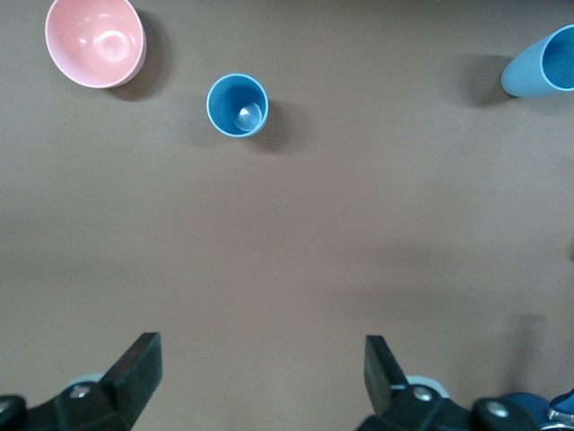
The range from the camera to the blue cup at x=238, y=102 is 53.9cm.
For the TCP to aim directly at the blue cup at x=238, y=102, the required in-plane correction is 6.5cm to the left and 19.2cm up.
